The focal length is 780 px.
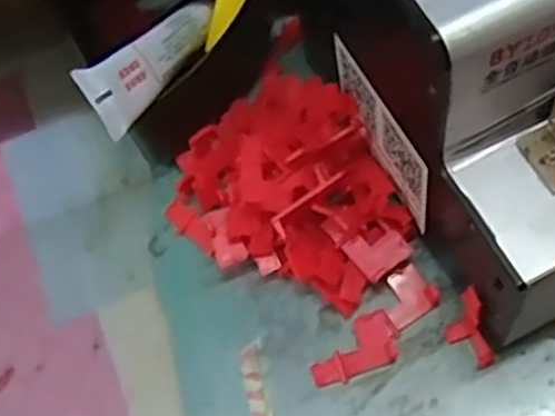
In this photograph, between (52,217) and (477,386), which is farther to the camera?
(52,217)

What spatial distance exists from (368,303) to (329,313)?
0.70 inches

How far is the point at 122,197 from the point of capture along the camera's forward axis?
1.275 ft

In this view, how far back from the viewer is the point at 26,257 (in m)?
0.381

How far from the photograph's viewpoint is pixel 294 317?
0.347 metres

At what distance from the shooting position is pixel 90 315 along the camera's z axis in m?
0.365

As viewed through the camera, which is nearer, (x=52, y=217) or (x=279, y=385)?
(x=279, y=385)

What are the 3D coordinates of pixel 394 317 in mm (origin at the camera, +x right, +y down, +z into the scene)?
(51, 48, 341)

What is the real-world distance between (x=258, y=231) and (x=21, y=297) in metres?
0.117

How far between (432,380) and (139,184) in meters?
0.170

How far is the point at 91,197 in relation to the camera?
0.389 metres

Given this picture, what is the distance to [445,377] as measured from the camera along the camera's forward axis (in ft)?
1.073

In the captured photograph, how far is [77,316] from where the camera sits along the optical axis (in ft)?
1.198

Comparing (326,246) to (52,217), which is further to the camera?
(52,217)

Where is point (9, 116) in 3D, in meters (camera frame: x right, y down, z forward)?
(-0.136, -0.047, 0.414)

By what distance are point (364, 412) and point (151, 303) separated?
10.8 centimetres

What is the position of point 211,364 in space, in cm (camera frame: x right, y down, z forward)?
(-2.8, 6.8, 34.3)

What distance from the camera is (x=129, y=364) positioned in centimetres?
34.9

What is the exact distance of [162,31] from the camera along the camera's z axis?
35.0 centimetres

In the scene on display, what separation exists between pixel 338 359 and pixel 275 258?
0.053 m

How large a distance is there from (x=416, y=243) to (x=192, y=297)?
0.341 feet
